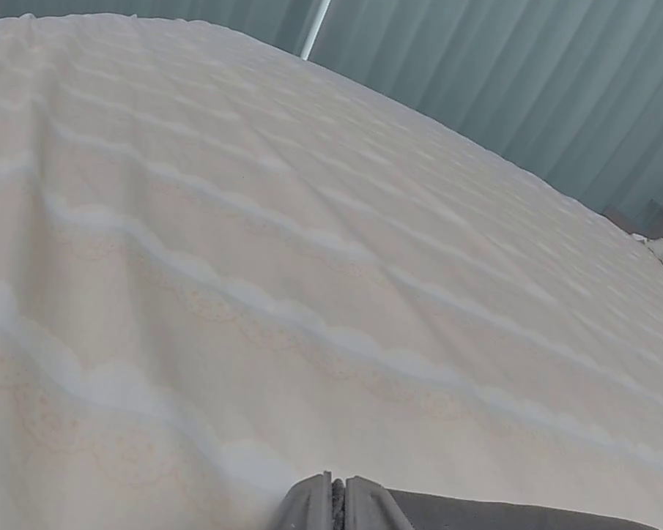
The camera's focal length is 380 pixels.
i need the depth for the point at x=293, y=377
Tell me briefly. The z-distance from the camera to the point at x=293, y=377 is 147 millimeters.
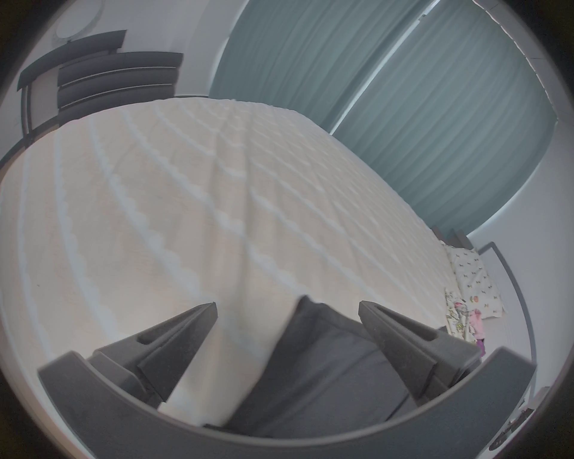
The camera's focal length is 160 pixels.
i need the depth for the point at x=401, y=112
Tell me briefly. The z-distance from the camera to the point at x=401, y=112 is 879 millimeters.
